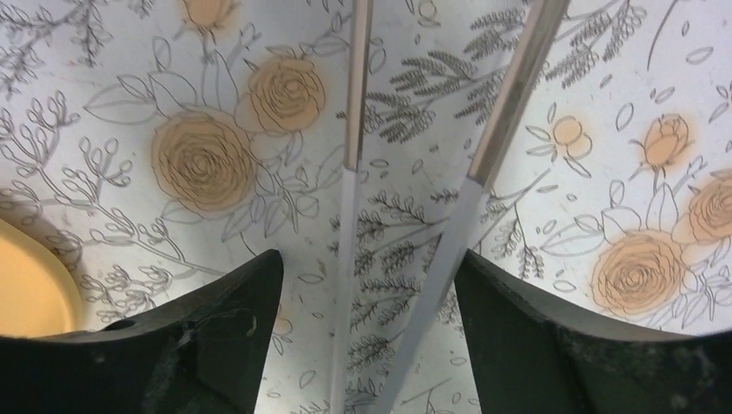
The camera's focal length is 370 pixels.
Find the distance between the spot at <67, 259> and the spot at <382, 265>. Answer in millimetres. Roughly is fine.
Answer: 128 millimeters.
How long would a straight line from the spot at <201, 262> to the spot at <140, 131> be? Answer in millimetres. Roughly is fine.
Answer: 55 millimeters.
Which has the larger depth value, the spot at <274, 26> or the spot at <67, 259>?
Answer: The spot at <67, 259>.
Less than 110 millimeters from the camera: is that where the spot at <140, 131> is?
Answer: No.
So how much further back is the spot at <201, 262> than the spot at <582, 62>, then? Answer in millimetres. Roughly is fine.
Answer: 20 millimeters.
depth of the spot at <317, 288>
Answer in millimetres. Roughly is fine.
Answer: 156 millimeters.
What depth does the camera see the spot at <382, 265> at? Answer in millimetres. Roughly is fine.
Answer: 153 millimeters.
